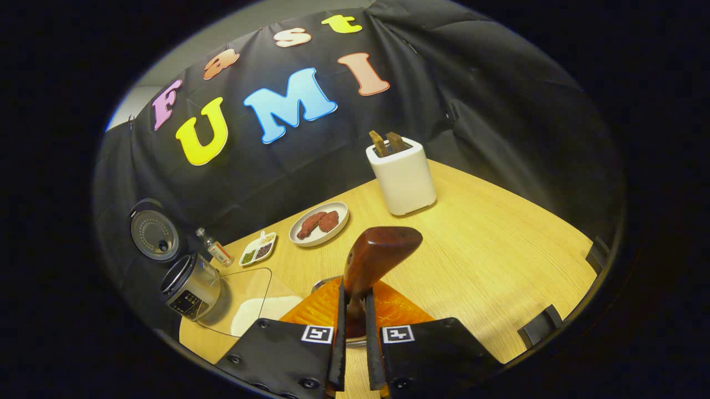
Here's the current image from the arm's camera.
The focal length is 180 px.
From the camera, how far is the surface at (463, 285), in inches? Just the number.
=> 7.6
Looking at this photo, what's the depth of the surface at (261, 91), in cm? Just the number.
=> 58.4
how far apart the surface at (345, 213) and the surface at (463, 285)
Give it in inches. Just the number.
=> 15.9
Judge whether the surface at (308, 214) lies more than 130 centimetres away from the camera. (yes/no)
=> No
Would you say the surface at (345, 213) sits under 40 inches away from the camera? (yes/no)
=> Yes
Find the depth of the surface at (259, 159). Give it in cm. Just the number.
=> 72.9
